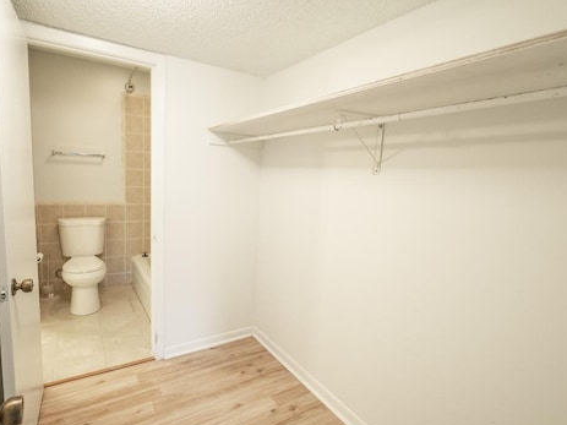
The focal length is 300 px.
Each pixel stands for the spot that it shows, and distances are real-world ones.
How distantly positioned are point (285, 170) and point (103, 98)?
2.23 meters

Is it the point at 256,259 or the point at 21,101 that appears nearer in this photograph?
the point at 21,101

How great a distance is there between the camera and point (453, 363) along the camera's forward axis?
1.31 meters

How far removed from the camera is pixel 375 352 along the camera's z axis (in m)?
1.62

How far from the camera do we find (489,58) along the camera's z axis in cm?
78

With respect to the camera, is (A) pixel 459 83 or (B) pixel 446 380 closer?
(A) pixel 459 83

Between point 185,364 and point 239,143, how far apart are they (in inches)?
66.8

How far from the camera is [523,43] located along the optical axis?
0.72 metres

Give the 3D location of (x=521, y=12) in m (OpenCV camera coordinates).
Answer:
(0.83, -0.70, 1.14)

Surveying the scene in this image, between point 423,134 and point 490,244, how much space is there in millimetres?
539

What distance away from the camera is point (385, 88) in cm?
102

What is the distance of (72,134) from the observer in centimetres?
285

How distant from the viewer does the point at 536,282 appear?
1098 mm

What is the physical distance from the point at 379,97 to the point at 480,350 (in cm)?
107

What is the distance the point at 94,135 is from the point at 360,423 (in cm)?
338

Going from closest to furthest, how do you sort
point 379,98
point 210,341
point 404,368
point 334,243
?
1. point 379,98
2. point 404,368
3. point 334,243
4. point 210,341

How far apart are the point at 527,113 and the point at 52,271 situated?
12.4 ft

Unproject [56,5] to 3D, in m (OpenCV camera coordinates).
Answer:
(-1.13, -1.03, 1.41)

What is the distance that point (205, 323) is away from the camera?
91.2 inches

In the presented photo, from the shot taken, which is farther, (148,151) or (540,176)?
(148,151)

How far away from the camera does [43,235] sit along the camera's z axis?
2.77m

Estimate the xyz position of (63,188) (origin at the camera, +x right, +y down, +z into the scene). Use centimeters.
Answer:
(-226, -25, 285)

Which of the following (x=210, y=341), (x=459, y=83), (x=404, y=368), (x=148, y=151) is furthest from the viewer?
(x=148, y=151)
